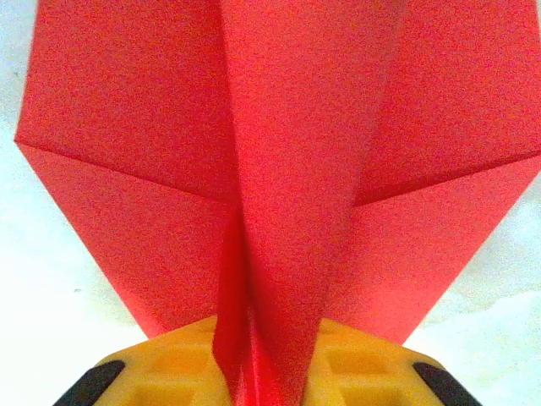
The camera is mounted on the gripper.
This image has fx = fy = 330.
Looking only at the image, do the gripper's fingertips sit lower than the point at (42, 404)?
No.
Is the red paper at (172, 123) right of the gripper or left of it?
With respect to the fingers, the red paper at (172, 123) is located on the left.
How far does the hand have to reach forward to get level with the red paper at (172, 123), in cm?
Measured along the approach axis, the fingertips are short of the red paper at (172, 123) by 0.6 cm.
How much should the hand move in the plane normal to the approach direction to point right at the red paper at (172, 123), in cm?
The in-plane displacement from the gripper axis to the red paper at (172, 123) amounts to 2.2 cm left and 5.6 cm up.
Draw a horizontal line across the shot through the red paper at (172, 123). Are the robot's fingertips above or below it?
In the shot, the robot's fingertips are below the red paper at (172, 123).
